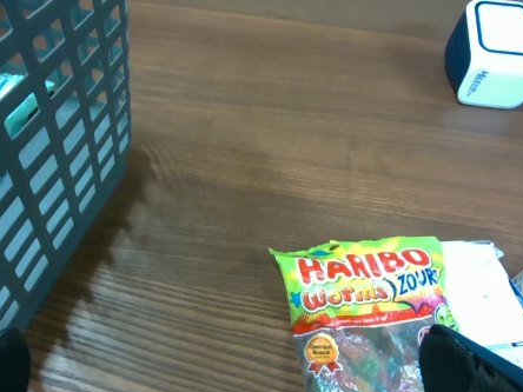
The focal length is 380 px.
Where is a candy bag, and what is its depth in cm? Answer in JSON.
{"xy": [365, 284], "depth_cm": 28.9}
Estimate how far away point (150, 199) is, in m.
0.38
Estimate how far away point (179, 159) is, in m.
0.42
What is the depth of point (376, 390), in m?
0.26
